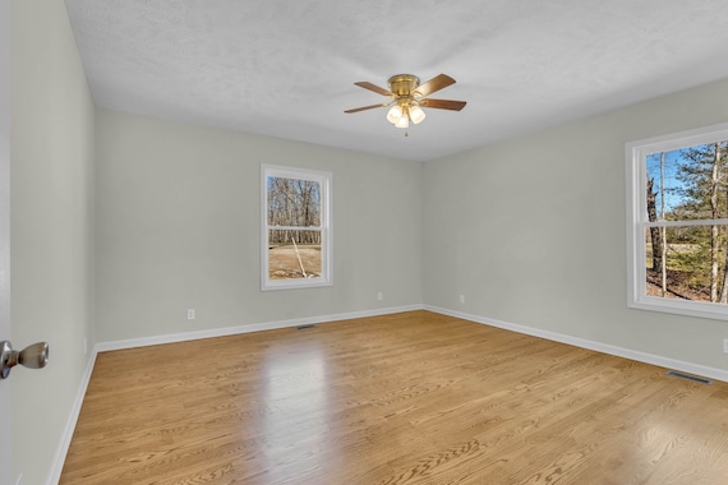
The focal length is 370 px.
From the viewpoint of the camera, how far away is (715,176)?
10.7 ft

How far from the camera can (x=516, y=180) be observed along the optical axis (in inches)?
190

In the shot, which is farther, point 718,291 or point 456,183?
point 456,183

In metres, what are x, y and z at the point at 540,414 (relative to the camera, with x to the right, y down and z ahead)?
(1.22, 1.18, 2.52)

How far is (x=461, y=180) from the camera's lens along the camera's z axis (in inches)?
221

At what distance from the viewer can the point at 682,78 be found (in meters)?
3.10

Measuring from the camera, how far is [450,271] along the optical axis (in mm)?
5826

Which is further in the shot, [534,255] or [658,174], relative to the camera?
[534,255]

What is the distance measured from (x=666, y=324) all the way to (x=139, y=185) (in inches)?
218

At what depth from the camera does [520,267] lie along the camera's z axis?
4.78 metres

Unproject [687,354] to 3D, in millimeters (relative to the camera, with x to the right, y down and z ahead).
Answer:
(2931, 1012, 3298)

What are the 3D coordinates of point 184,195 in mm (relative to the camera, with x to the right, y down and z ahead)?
(-2087, -542, 4361)

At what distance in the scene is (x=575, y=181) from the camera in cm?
417

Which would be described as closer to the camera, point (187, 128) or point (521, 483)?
point (521, 483)

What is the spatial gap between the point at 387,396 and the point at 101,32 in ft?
10.6

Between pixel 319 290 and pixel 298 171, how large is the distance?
1703 mm

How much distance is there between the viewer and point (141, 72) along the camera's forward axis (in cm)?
309

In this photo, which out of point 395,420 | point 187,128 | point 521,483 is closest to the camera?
point 521,483

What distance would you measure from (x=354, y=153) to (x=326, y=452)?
4.41 metres

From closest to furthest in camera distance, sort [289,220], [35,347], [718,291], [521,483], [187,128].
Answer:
[35,347] → [521,483] → [718,291] → [187,128] → [289,220]

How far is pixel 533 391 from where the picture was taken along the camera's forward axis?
2.90 m

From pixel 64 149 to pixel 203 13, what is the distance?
1163mm

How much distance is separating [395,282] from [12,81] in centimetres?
524
